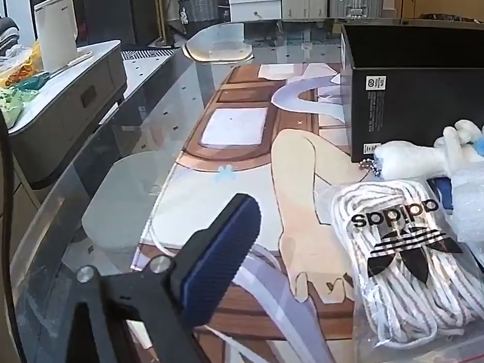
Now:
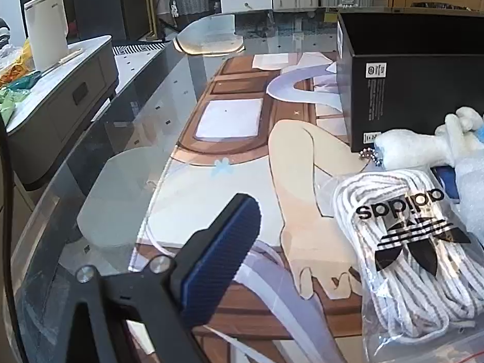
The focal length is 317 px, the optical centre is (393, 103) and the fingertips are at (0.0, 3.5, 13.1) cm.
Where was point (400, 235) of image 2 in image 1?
[394, 243]
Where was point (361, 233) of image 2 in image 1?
[356, 240]
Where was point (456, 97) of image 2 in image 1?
[456, 110]
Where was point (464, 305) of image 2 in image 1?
[453, 314]
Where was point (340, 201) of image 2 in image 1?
[337, 210]
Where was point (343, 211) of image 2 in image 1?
[339, 219]
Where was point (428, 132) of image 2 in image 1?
[427, 144]
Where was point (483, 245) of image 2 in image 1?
[475, 255]
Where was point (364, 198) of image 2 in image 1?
[360, 207]
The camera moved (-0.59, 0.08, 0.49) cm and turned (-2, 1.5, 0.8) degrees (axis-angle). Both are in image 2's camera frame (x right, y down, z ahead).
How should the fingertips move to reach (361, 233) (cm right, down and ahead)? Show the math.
Same point in image 1: (356, 240)
Lens distortion: too large to triangulate
Depth ≈ 13.7 cm
Right of the camera ≈ -1.5 cm
Down from the camera ≈ 6.0 cm
From the fingertips = (right, down, depth) − fingertips = (-1.5, 6.0, 13.7) − (0.0, 3.5, 13.1) = (-1.5, 2.5, 0.6) cm
Between the fingers? no
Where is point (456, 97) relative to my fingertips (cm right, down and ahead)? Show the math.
Same point in image 1: (456, 110)
Lens distortion: small
Corrected for the turn = (456, 110) rotated by (2, -1.5, -0.8) degrees = (447, 98)
Shift in x = 447 − 456 = -9 px, too small to triangulate
Depth ≈ 22.4 cm
Right of the camera = (x − centre x) × depth ÷ focal length = (456 − 393) × 22.4 ÷ 317 = 4.5 cm
Down from the camera = (y − centre y) × depth ÷ focal length = (97 − 103) × 22.4 ÷ 317 = -0.4 cm
From the fingertips = (right, down, depth) − fingertips = (4.5, -0.4, 22.4) − (0.0, 3.5, 13.1) = (4.5, -3.9, 9.3) cm
Between the fingers? no
